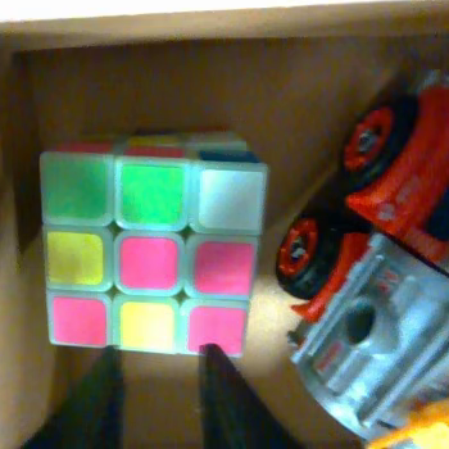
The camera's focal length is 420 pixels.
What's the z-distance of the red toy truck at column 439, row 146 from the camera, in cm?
11.0 cm
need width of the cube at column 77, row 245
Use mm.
18 mm
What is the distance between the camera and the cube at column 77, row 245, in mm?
109 mm
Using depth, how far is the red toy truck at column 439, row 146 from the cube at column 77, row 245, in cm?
9.9 cm
